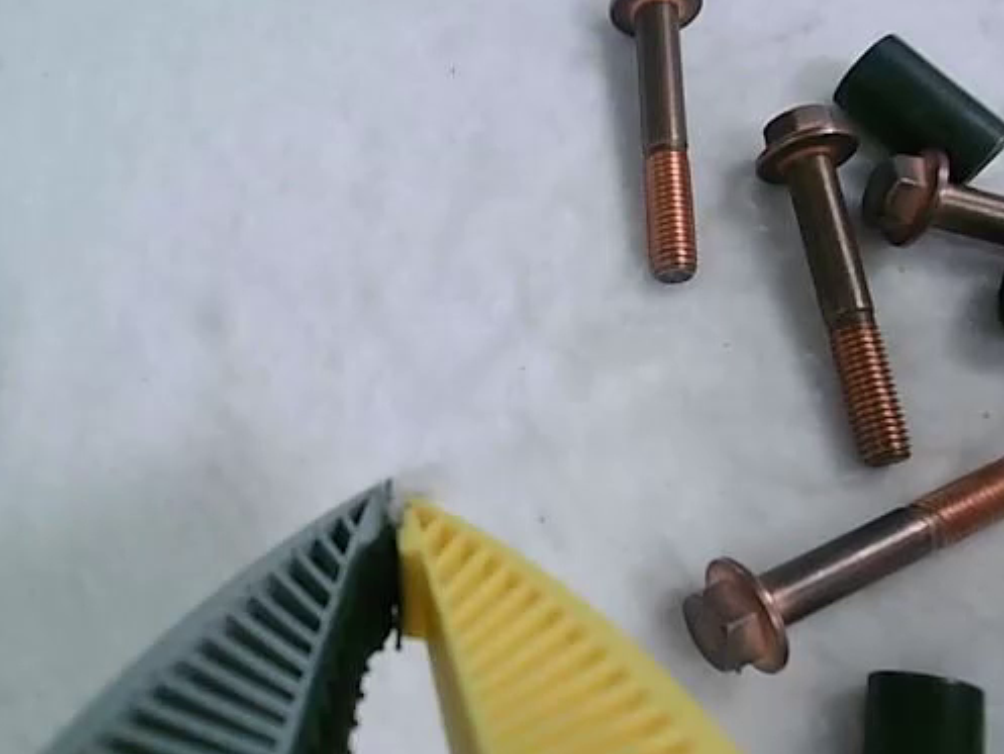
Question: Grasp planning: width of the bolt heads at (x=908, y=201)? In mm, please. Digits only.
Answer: 13

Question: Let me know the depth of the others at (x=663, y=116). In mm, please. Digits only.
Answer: 183

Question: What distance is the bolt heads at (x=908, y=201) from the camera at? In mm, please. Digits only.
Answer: 176

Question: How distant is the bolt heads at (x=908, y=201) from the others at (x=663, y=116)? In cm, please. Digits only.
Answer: 4.9

